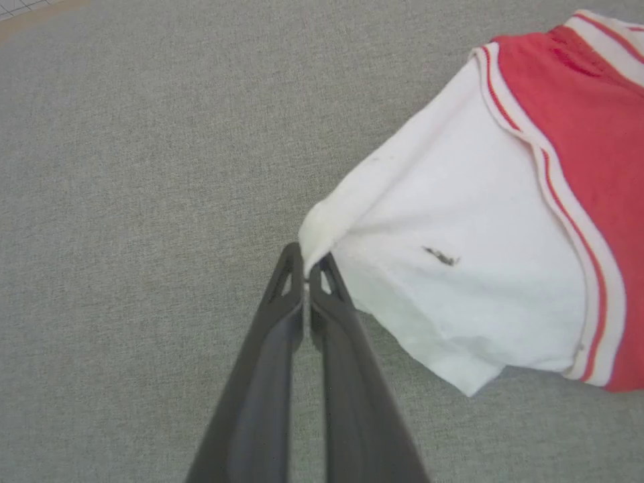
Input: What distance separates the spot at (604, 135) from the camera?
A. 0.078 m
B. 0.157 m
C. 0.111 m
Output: B
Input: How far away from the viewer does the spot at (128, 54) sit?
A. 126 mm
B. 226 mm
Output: B
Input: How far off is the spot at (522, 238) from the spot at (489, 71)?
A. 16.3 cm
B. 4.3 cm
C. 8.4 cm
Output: C
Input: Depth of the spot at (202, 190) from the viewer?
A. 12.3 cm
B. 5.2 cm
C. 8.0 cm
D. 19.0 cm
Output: D
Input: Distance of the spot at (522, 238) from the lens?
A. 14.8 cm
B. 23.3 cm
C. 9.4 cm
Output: A
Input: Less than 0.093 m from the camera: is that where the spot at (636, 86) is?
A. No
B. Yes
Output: A
